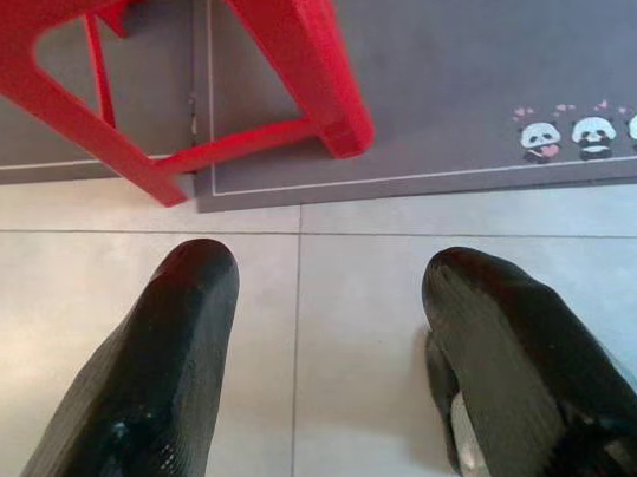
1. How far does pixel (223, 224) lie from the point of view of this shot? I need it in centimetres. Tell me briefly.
The camera sees pixel (223, 224) at a depth of 71.3 centimeters.
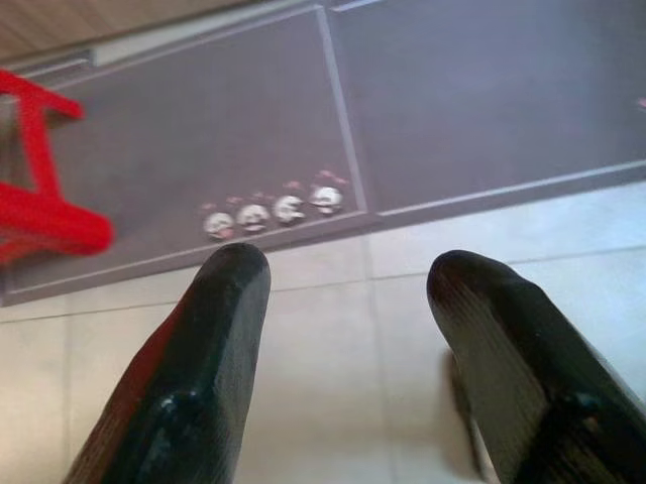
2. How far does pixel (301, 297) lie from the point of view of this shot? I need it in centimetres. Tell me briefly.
The camera sees pixel (301, 297) at a depth of 70.3 centimeters.
